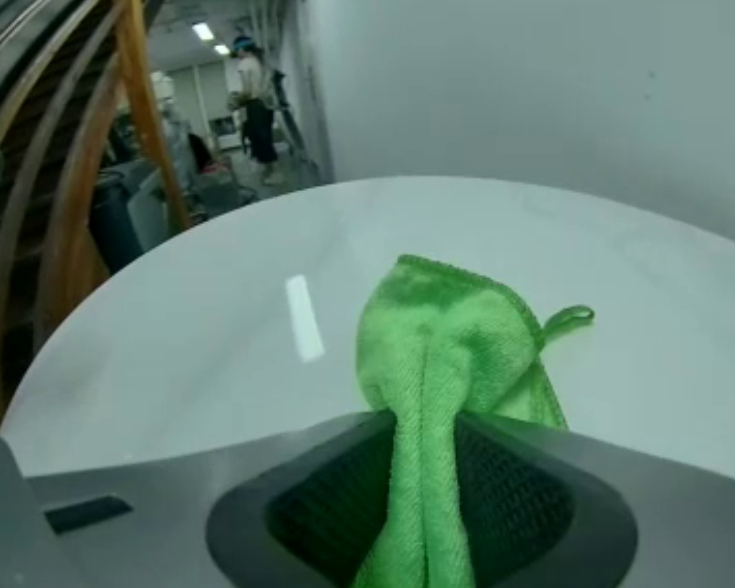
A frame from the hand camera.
What's the depth of the surface at (203, 187) in this frame? Tell me briefly. -> Around 240.3 cm.
Find the depth of the surface at (626, 81). Tell me briefly. -> Its depth is about 24.4 cm.
Estimate depth: the surface at (373, 125). Tell me briefly. -> Roughly 119.9 cm.
Tell me: the surface at (245, 261) or the surface at (460, 150), which is nearer the camera? Tell me briefly. -> The surface at (245, 261) is closer to the camera.
camera to the surface at (636, 38) distance pls
Tell me briefly. -> It's 20.6 cm away.
